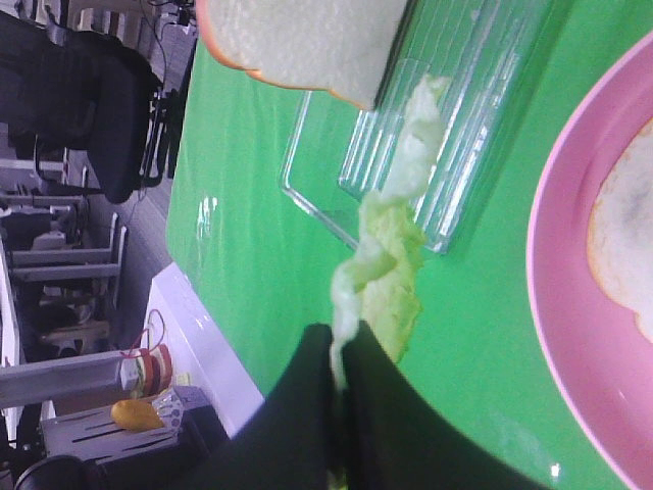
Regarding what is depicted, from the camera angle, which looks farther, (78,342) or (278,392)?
(78,342)

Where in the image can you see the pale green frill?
[387,270]

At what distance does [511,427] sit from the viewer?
275 mm

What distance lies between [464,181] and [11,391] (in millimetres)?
1345

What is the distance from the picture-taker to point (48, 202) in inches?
137.75

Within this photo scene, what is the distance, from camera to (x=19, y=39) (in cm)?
189.2

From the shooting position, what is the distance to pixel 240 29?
29.7cm

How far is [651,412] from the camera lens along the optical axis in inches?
8.29

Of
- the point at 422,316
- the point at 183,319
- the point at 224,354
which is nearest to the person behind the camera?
the point at 422,316

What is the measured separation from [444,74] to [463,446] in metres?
0.28

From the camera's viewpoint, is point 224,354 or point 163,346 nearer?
point 224,354

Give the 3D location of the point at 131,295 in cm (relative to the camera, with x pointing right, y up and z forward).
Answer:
(-109.9, -38.7, 289.5)

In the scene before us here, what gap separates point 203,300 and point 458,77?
0.41 meters

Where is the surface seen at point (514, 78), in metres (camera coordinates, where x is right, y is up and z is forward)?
(0.102, 0.080, 0.278)

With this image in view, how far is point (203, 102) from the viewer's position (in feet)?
1.97

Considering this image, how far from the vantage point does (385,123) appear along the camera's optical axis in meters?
0.35

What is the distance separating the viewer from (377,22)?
1.083 feet
